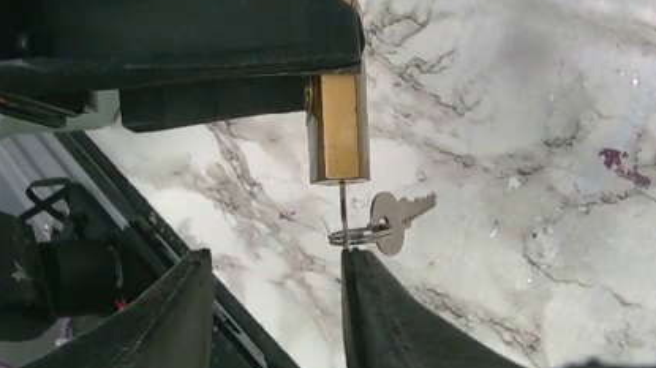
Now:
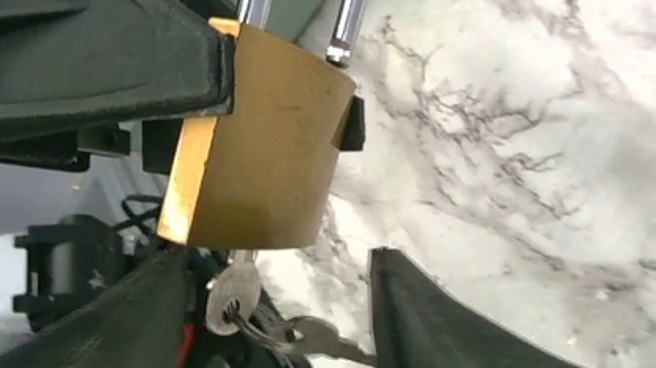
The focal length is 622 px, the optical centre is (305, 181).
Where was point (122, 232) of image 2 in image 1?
[31, 221]
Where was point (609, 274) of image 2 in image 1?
[517, 160]
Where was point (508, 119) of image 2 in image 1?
[397, 25]
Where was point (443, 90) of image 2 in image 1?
hidden
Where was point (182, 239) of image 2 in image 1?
moved
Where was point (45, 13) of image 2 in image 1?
moved
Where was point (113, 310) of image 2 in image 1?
on the gripper
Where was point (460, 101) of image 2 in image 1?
hidden
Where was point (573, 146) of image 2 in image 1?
[464, 40]
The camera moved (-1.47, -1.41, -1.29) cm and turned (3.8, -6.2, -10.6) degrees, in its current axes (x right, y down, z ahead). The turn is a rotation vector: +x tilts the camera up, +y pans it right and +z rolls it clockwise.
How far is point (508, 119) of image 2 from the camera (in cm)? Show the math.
In image 1: (397, 25)
Lens distortion: small
With the camera's turn undone = (397, 25) rotated by (-3.8, 6.2, 10.6) degrees = (489, 91)
Parallax in y = 91 - 119 = -28 px
Pixels from centre = 91 - 181 = -90 px
Depth = (focal length * move down - pixels from centre * move ahead) / parallax = (622 * (-1.41) - (-90) * (-1.29)) / (-28) = (-877.02 - 116.1) / (-28) = -993.12 / (-28) = 35.5 cm
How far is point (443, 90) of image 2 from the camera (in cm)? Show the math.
In image 1: hidden, so can't triangulate
Depth ≈ 39.9 cm
